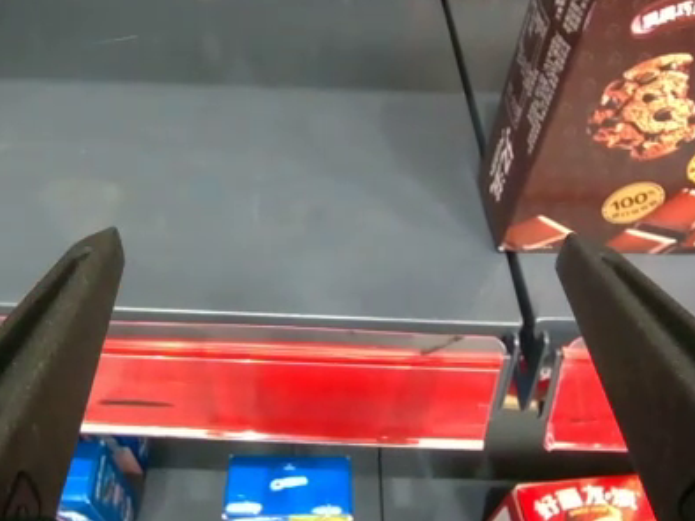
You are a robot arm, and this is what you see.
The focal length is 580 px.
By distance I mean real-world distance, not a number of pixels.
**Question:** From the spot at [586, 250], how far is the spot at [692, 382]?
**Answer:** approx. 0.04 m

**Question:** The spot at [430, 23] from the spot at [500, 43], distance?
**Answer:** approx. 0.04 m

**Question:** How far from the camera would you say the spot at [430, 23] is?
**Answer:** approx. 0.33 m

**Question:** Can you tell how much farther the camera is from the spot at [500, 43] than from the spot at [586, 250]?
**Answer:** approx. 0.21 m

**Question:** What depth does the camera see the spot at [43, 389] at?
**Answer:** approx. 0.08 m

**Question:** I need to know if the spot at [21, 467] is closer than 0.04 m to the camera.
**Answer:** no

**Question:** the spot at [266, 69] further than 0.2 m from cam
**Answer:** yes

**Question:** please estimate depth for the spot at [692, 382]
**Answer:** approx. 0.09 m

